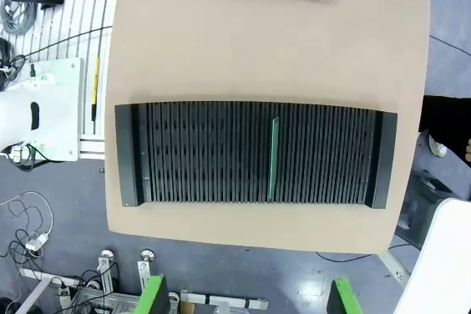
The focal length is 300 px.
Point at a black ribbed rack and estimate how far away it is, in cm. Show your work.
Position in the image: (194, 153)
Edge pixels: (255, 202), (256, 102)
Apparent span = sqrt((256 - 255)^2 + (202 - 102)^2) = 100 px
Physical span: about 17.7 cm
Distance from the camera = focal length * physical span / apparent span = 300 * 17.7 / 100 = 53.1 cm
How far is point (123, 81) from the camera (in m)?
0.472
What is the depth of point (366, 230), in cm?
58.9
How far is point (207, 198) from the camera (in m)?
0.531
